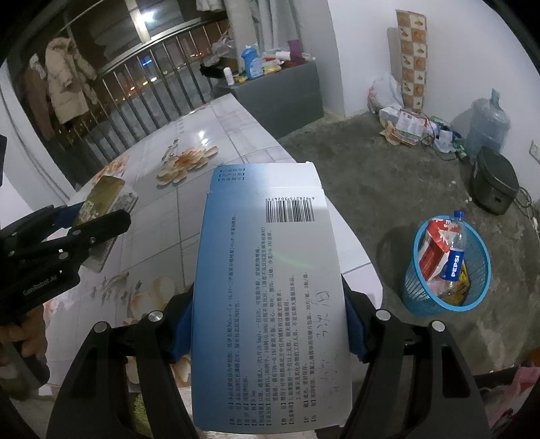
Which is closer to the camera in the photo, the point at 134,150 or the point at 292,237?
the point at 292,237

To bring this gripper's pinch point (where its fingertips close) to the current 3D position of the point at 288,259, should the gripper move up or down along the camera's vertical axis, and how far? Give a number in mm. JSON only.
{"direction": "up", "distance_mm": 20}

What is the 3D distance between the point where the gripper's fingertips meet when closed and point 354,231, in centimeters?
64.6

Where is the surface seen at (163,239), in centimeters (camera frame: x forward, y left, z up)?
(21.3, 11.9, -1.8)

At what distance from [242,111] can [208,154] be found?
151mm

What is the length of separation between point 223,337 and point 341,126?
132.0cm

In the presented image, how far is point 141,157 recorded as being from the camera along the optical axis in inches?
15.40

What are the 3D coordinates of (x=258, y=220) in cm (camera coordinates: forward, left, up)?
(10.6, 0.5, 0.1)

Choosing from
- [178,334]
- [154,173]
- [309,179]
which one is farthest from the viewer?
[154,173]

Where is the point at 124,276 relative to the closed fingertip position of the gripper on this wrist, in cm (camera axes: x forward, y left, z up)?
(6.6, 17.0, -2.6)

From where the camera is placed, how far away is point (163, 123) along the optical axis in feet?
6.504

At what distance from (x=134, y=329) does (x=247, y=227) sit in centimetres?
7.2

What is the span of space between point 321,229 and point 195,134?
14.27 inches

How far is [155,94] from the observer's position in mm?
1707

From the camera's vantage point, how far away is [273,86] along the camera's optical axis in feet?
3.059

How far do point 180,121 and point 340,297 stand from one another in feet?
1.709

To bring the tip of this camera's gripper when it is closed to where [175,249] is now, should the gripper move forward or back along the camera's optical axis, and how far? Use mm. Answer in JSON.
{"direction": "forward", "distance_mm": 71}

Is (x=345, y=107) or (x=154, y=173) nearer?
(x=154, y=173)

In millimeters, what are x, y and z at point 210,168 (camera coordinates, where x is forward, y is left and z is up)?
(275, 81, 76)

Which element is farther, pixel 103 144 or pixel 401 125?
pixel 103 144

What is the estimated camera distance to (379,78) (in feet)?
3.283

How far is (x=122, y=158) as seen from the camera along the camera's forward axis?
1.454 feet

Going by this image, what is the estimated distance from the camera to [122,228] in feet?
0.410

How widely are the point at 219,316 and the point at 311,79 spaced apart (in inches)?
51.54

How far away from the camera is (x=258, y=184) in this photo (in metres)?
0.119

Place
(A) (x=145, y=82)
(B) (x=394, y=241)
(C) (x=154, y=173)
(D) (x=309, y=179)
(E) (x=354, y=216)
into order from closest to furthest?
(D) (x=309, y=179) → (C) (x=154, y=173) → (B) (x=394, y=241) → (E) (x=354, y=216) → (A) (x=145, y=82)

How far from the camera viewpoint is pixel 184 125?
41.7 cm
